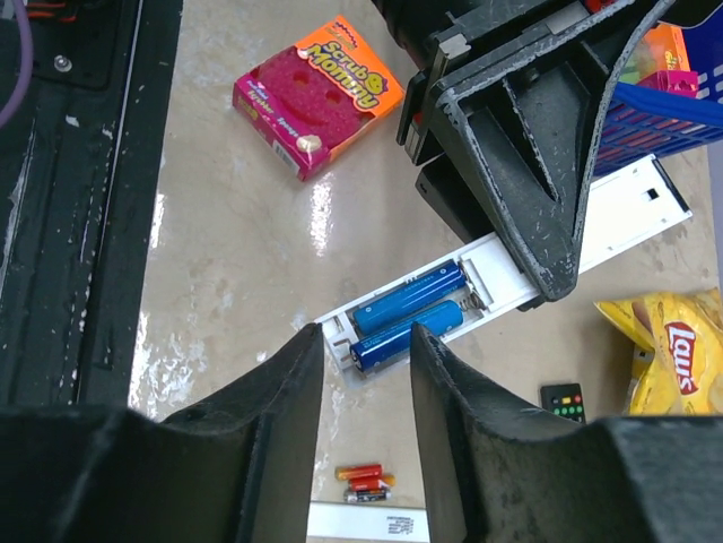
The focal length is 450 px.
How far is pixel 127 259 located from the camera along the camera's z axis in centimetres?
38.9

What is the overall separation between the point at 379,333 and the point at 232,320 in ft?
0.925

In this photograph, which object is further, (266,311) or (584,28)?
(266,311)

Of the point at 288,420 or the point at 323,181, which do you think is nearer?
the point at 288,420

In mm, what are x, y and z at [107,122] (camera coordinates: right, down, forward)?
(-239, -141, 399)

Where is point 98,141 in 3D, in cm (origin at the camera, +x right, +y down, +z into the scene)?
(-24.3, -12.2, 39.4)

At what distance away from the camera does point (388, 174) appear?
1.557ft

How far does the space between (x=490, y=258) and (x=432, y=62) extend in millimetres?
73

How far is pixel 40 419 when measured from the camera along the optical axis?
0.034 metres

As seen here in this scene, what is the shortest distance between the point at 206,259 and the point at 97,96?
0.579ft

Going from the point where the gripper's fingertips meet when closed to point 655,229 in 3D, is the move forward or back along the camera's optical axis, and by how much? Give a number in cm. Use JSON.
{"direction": "forward", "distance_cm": 2.0}

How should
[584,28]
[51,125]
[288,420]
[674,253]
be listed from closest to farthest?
[288,420] < [584,28] < [51,125] < [674,253]

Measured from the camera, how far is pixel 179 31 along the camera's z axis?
43.5 centimetres

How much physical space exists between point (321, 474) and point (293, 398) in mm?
361

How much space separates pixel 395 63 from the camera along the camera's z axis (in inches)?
19.62

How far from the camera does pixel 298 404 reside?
0.298ft

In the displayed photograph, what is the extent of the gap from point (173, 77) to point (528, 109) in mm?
381

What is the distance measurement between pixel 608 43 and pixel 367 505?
400 mm

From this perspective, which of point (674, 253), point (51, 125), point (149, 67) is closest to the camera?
point (51, 125)

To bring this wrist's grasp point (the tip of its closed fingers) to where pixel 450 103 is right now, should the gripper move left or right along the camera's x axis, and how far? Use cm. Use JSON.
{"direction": "right", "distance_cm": 2.8}

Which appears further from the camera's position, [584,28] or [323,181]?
[323,181]

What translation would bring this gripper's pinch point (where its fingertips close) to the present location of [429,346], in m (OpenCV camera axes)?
(0.017, 0.000, -0.033)

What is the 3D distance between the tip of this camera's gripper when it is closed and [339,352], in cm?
1.5

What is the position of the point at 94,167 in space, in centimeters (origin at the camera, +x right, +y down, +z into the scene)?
(-24.5, -9.8, 39.0)

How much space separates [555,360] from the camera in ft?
1.638

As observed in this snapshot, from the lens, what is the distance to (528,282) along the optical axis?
0.539 ft

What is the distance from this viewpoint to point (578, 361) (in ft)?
1.667
